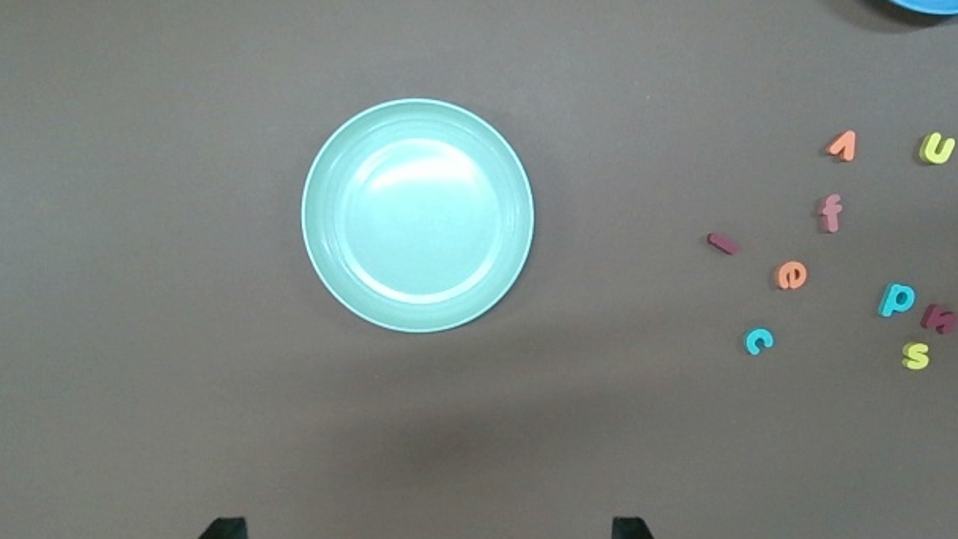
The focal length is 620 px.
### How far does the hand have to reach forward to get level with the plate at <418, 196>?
38.8cm.

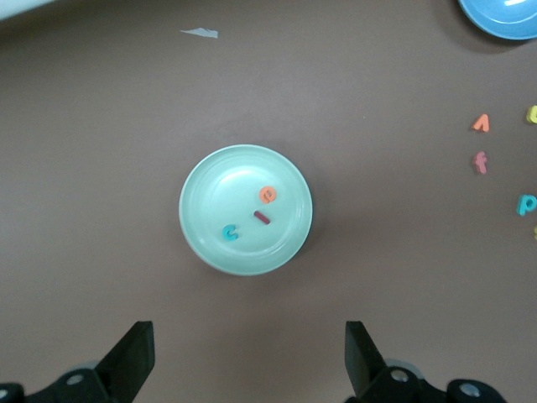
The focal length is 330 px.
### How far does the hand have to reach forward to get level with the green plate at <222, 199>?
34.2cm.

